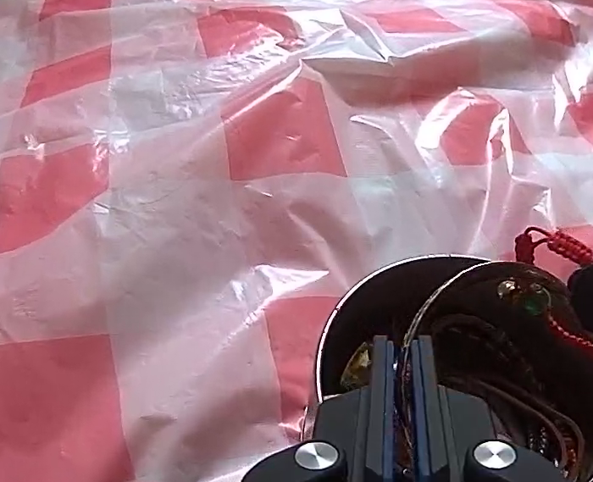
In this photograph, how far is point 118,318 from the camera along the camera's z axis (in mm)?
176

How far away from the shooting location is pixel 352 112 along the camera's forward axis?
0.259m

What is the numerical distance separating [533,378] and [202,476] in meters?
0.122

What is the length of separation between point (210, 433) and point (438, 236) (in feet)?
0.433

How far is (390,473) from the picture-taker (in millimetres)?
74

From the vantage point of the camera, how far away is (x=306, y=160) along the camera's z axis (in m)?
0.230

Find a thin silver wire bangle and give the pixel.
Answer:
(422, 306)

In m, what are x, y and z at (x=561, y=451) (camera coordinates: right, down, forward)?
(0.084, 0.071, 0.145)

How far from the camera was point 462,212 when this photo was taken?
9.32 inches

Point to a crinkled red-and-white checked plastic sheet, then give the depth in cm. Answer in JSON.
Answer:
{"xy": [75, 212], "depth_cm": 19.2}

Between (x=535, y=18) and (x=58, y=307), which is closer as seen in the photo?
(x=58, y=307)

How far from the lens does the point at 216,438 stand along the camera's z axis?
0.161 metres

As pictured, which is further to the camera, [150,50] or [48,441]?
[150,50]

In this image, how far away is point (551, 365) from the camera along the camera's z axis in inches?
6.60

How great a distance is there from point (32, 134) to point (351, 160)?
163mm

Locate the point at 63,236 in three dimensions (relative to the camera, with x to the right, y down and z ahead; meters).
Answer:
(-0.089, -0.001, 0.184)

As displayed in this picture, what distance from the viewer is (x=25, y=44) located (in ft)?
1.040

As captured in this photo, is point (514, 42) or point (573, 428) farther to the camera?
point (514, 42)

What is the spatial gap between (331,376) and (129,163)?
0.429 ft
